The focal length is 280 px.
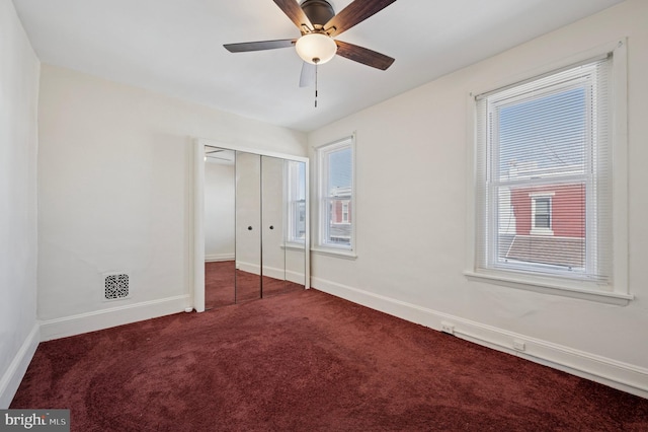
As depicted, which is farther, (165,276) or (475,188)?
(165,276)

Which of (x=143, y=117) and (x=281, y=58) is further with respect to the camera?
(x=143, y=117)

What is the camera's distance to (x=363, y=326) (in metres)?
2.93

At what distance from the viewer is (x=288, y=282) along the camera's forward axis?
165 inches

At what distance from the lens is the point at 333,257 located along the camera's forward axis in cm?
407

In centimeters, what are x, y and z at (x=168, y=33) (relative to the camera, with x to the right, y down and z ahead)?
(-121, -141, 215)

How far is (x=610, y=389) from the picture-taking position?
1830 mm

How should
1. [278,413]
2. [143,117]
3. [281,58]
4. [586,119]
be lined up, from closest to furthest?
[278,413]
[586,119]
[281,58]
[143,117]

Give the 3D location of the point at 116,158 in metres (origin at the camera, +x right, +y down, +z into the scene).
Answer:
(-2.19, -0.60, 2.92)

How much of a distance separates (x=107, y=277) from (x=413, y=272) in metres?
3.23

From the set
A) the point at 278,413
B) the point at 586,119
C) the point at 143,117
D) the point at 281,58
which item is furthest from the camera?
the point at 143,117

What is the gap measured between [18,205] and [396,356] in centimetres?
311

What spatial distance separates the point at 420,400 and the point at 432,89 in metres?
2.76

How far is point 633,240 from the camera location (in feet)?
5.87

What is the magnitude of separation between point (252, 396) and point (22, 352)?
1754 millimetres

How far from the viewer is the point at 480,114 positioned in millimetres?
2547

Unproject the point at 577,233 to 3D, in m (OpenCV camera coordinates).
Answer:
(1.89, 0.13, 2.06)

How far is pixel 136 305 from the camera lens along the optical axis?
9.91 ft

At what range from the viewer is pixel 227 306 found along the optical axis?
11.5ft

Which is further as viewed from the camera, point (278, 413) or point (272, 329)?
point (272, 329)

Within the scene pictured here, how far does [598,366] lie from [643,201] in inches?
45.2

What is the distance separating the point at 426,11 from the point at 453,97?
1.00m

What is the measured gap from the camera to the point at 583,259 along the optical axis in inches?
80.0
